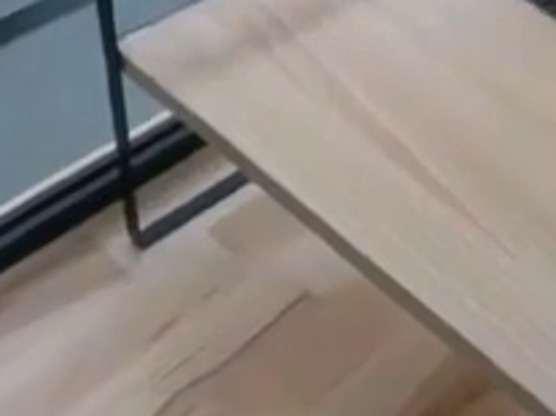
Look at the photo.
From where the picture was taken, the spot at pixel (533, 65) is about 0.44 m away.
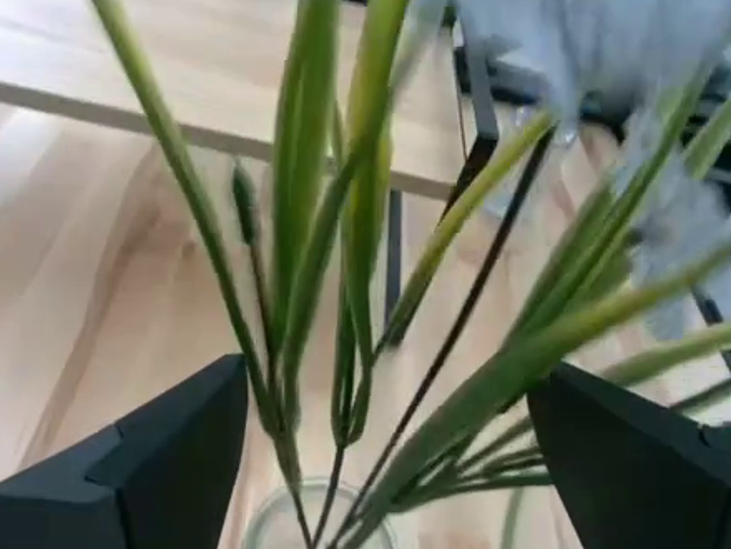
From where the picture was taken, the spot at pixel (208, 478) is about 0.08 m away.
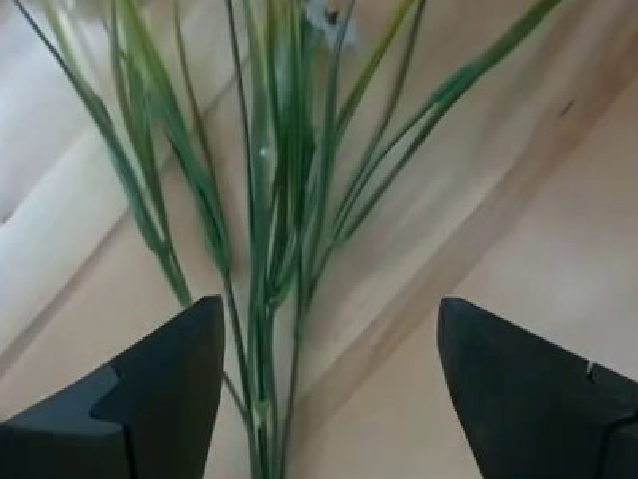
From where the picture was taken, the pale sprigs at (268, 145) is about 0.18 m away.
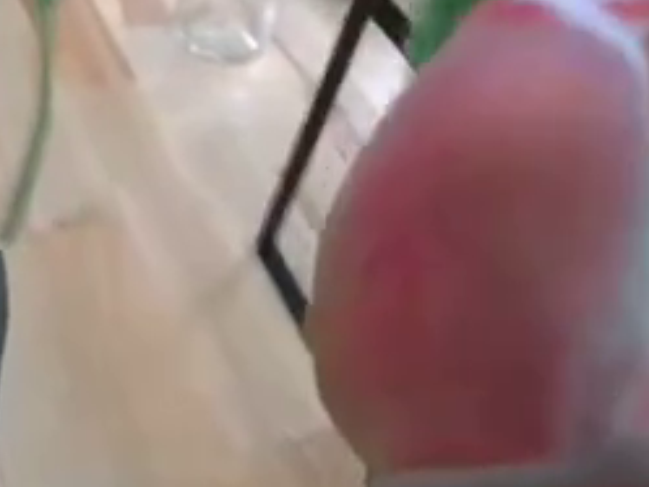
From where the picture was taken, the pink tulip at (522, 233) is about 0.07 m away.
